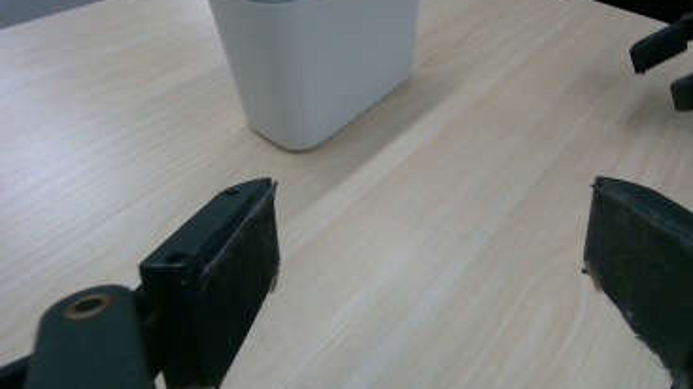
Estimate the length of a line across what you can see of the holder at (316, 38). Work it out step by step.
Physical size ≈ 14.1 cm
Edges: (223, 47), (412, 47)
Apparent size = 412 - 223 = 189 px
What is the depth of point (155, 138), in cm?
29.5
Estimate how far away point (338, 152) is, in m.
0.294
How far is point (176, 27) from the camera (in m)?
0.414
